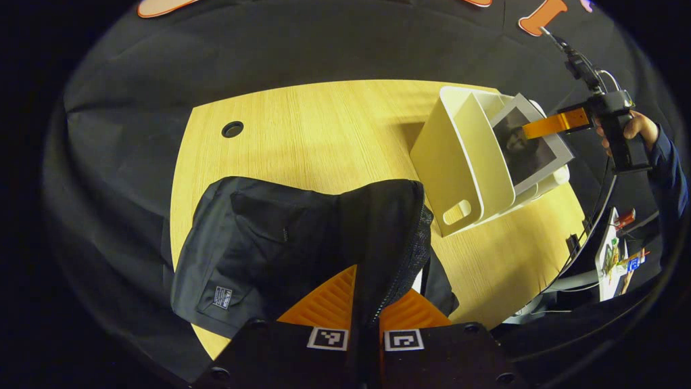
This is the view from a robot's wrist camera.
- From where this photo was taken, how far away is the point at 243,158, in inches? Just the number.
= 17.6
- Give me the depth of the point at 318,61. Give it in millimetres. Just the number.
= 461
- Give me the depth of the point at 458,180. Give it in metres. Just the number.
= 0.317
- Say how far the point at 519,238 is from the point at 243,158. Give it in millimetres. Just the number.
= 704
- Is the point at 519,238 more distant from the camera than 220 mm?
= Yes
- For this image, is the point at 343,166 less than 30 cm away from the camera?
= No
